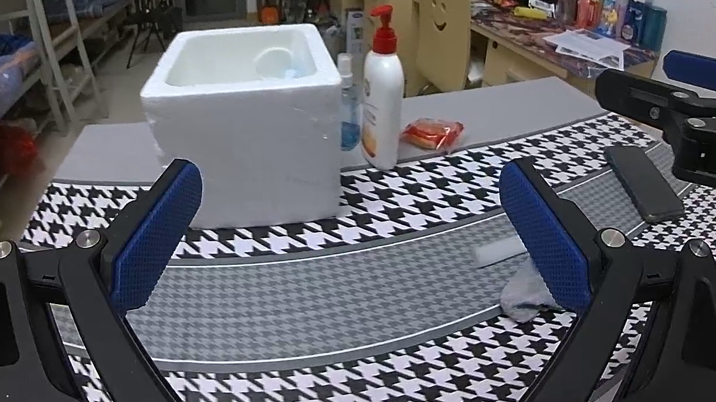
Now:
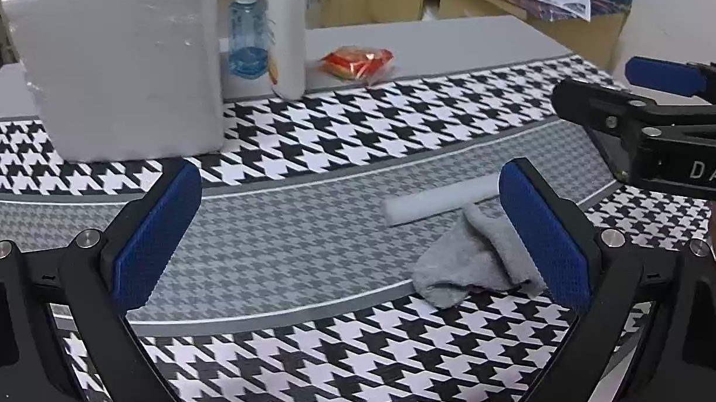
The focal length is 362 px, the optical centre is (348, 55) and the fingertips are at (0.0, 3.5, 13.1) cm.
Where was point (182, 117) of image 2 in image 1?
[306, 191]
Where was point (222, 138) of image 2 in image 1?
[337, 205]
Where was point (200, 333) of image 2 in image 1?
[348, 359]
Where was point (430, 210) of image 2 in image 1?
[506, 254]
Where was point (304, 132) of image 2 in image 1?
[401, 197]
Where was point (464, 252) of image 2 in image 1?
[535, 282]
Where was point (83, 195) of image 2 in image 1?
[216, 258]
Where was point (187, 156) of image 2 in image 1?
[308, 222]
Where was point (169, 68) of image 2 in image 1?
[305, 156]
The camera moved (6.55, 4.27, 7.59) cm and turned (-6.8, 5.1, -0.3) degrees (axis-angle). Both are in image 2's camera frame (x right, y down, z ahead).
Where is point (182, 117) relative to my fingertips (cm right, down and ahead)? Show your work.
Same point in image 1: (306, 191)
Lens distortion: too large to triangulate
Estimated depth ≈ 26.6 cm
Right of the camera ≈ -13.4 cm
Down from the camera ≈ 5.0 cm
From the fingertips = (right, down, depth) - fingertips = (-13.4, 5.0, 26.6) - (0.0, 3.5, 13.1) = (-13.4, 1.5, 13.5) cm
Is that point where the fingertips would close? no
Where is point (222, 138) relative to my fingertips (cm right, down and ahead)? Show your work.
Same point in image 1: (337, 205)
Lens distortion: too large to triangulate
Estimated depth ≈ 29.4 cm
Right of the camera ≈ -10.9 cm
Down from the camera ≈ 7.1 cm
From the fingertips = (right, down, depth) - fingertips = (-10.9, 7.1, 29.4) - (0.0, 3.5, 13.1) = (-10.9, 3.6, 16.3) cm
Is that point where the fingertips would close? no
